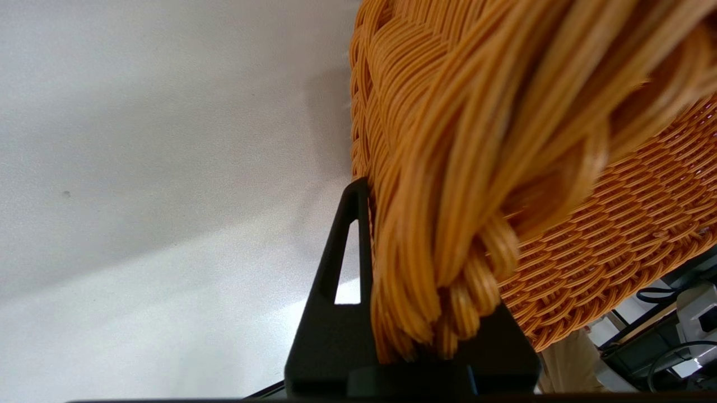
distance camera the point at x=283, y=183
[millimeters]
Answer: I'd say 172 millimeters.
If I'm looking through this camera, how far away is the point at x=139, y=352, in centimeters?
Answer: Estimated at 21.1 centimeters.
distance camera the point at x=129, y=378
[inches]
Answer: Depth: 8.8 inches.
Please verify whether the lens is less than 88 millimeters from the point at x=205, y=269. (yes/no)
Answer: no
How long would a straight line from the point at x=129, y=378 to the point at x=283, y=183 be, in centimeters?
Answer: roughly 16.8 centimeters
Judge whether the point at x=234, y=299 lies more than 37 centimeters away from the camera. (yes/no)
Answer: no
